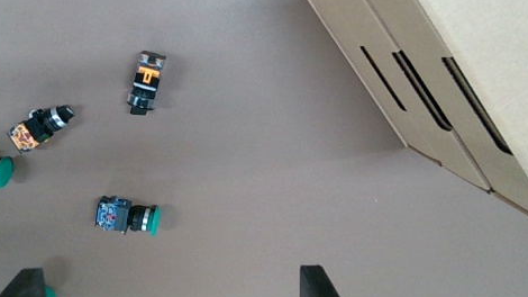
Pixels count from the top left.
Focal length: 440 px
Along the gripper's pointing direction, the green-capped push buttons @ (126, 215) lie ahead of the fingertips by 14.7 inches.
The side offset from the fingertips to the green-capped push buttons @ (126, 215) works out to 3.2 inches left.
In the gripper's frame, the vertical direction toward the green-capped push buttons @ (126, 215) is down.
